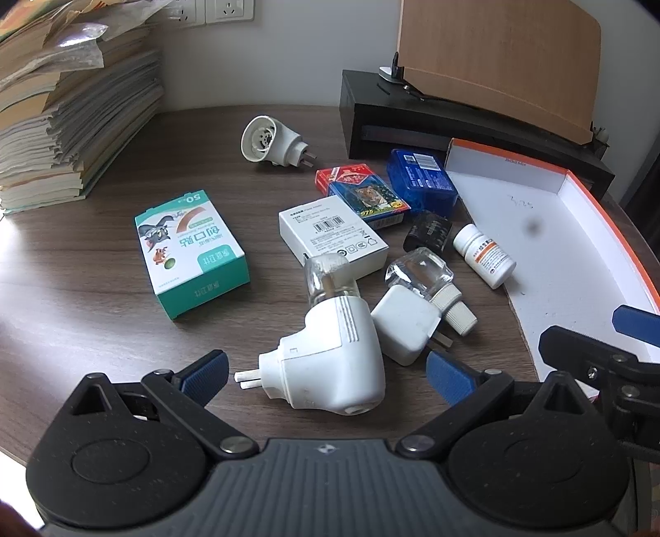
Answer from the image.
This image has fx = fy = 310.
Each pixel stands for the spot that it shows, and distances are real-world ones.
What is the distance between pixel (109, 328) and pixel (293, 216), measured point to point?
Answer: 7.0 inches.
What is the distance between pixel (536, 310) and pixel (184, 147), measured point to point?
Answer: 18.3 inches.
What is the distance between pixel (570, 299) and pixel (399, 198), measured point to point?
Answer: 8.3 inches.
